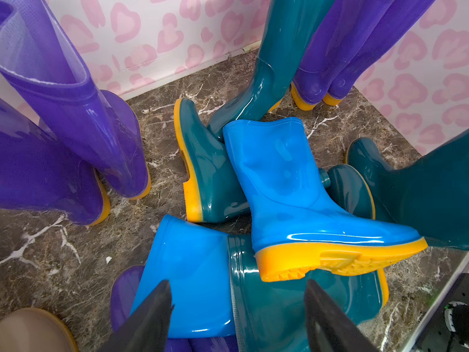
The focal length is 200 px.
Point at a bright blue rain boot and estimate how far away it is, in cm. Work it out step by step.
Location: (187, 259)
Endpoints: (144, 268), (230, 296)
Size in pixels = √((230 − 144)² + (296 − 268)²) = 90 px
Physical size ≈ 12.7 cm
Distance = focal length × physical size ÷ size in pixels = 200 × 12.7 ÷ 90 = 28.2 cm
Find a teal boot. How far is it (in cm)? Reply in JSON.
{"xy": [295, 17], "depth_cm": 28.0}
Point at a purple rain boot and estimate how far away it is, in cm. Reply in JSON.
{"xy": [35, 57], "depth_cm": 15.9}
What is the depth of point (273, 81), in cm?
38.8
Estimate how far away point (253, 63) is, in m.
0.57
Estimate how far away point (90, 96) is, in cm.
16.8
